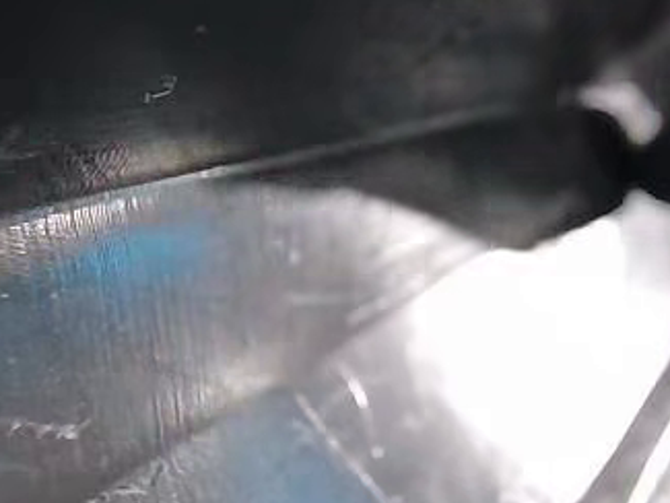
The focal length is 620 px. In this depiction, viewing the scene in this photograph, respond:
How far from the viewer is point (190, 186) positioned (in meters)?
0.099

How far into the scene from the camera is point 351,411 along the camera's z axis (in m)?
0.095

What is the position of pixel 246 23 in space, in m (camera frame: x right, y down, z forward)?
(-0.011, -0.029, 0.082)

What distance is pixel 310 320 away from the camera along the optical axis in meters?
0.099

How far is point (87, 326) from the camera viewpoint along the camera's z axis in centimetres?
8.8

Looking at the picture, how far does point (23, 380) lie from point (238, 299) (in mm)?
30

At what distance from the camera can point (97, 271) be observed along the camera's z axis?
0.092 meters

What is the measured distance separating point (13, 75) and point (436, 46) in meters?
0.059

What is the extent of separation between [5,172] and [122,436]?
0.038 meters

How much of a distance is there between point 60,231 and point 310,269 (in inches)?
1.44

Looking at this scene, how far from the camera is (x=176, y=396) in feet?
0.292

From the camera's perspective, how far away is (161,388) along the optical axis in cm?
8.9

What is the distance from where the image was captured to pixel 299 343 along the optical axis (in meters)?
0.098

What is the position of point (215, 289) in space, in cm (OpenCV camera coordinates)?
(-1.8, 0.6, 9.6)

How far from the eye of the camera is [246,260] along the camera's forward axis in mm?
99

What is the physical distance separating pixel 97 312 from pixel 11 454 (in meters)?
0.020

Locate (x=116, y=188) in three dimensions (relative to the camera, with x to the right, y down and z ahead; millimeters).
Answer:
(-32, -9, 94)
